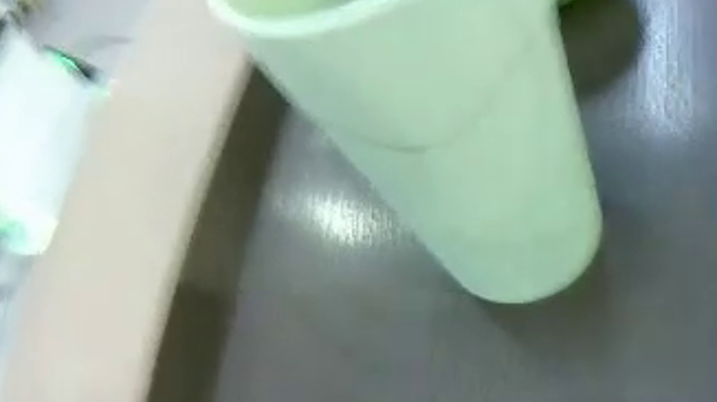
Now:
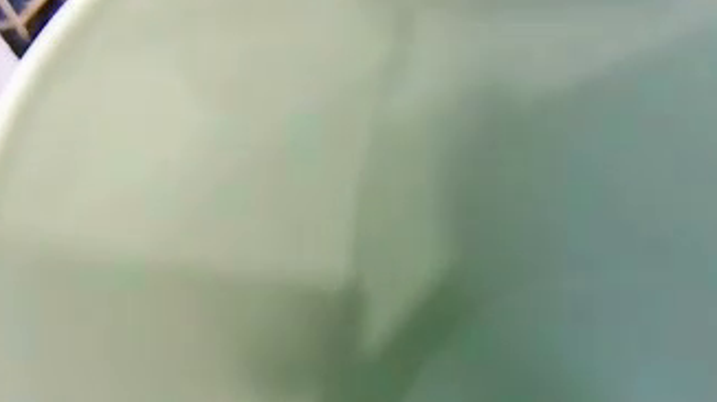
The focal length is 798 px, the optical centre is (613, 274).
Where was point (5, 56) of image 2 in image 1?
[33, 52]
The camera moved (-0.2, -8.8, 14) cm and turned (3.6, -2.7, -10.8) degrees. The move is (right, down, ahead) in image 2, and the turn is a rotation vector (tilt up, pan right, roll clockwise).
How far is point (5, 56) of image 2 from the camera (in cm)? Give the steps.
Match in image 1: (33, 52)
Lens distortion: too large to triangulate
Depth by eye ≈ 42.2 cm
